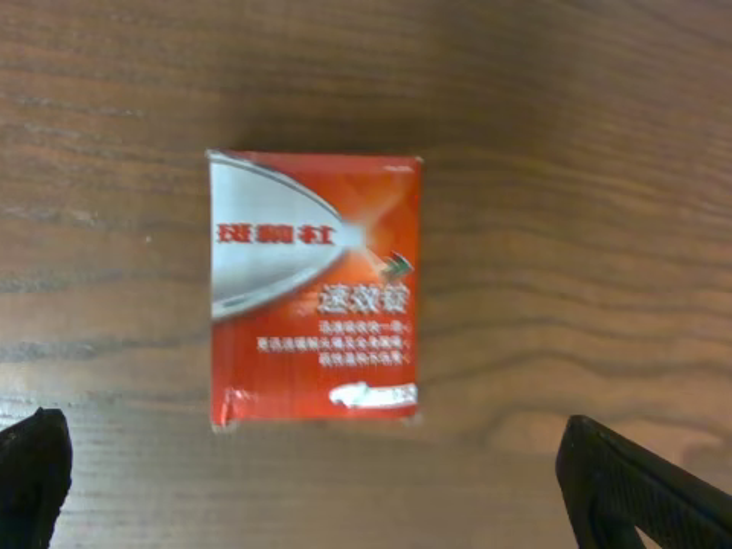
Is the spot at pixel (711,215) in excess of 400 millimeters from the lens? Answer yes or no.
No
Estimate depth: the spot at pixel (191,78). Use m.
0.173 meters
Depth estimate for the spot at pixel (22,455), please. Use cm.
7.5 centimeters
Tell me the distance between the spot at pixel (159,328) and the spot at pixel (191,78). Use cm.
9.2 centimeters
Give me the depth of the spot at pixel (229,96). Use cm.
17.7 centimeters
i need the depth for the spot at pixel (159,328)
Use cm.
17.3 centimeters
